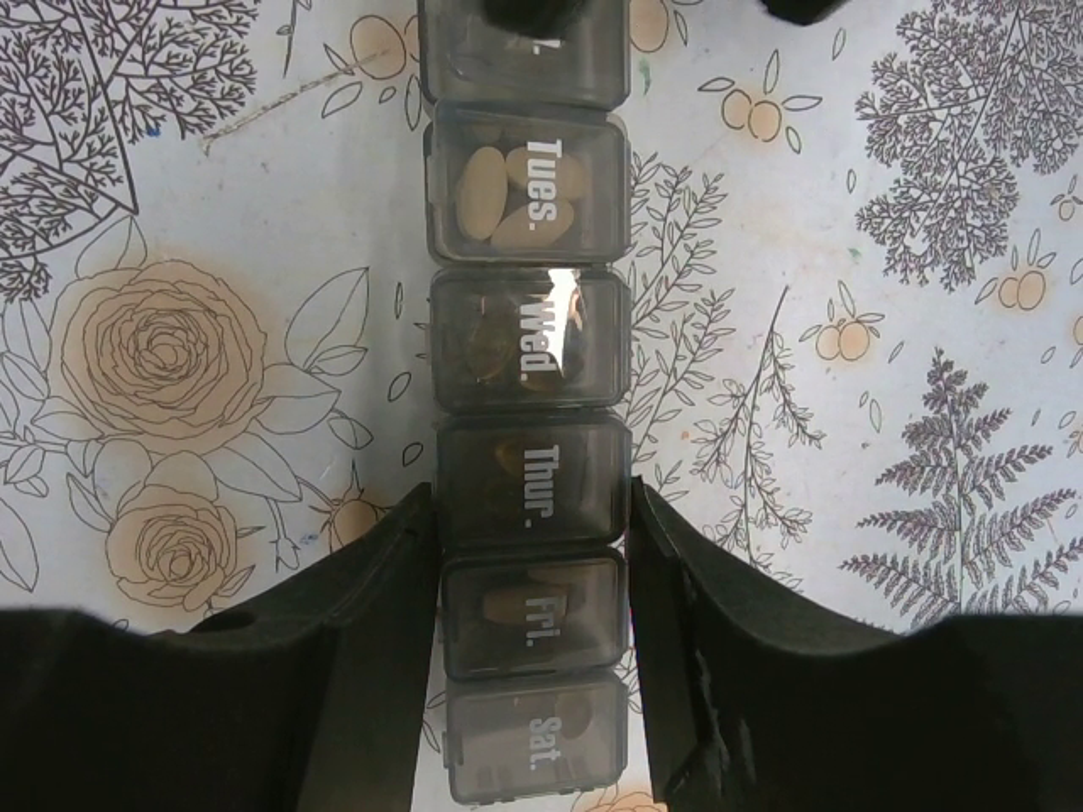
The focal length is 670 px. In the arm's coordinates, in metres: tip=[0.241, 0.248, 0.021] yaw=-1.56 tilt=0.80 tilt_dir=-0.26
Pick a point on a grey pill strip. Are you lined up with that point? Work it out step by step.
Grey pill strip: pixel (532, 357)
Going straight down, the gripper lands at: (535, 498)
Offset right in the image ≈ -0.005 m
Offset up in the image ≈ 0.032 m
Image right, in the arm's axes = (cos(yaw), sin(yaw)) = (cos(-1.56), sin(-1.56)) = (0.011, -1.000)
Image up, in the arm's axes = (-sin(yaw), cos(yaw)) = (1.000, 0.011)
Move = offset right × image right + offset up × image up = -0.005 × (0.011, -1.000) + 0.032 × (1.000, 0.011) = (0.032, 0.005) m
Target = tip + move = (0.241, 0.248) + (0.032, 0.005) = (0.273, 0.253) m
Distance to move = √(0.032² + 0.005²) = 0.032 m
Lined up (within 0.02 m)? 0.032 ≥ 0.02, so no
